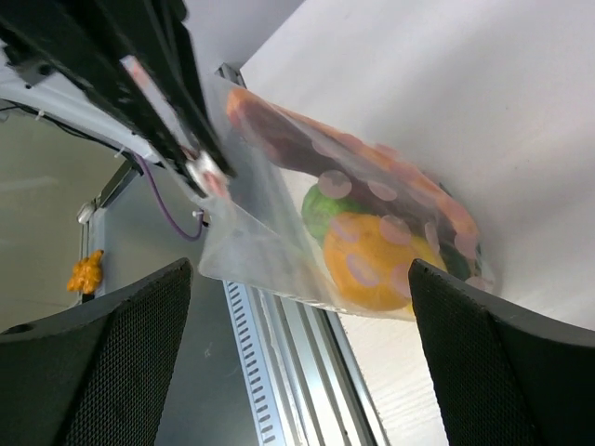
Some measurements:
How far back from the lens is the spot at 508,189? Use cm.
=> The camera is 34.2 cm from the spot at 508,189.
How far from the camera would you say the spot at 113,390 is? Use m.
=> 0.082 m.
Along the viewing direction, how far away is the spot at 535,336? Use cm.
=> Approximately 6.8 cm.
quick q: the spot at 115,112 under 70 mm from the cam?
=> no
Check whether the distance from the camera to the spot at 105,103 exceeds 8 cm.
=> yes
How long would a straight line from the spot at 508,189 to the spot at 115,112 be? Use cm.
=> About 33.7 cm.
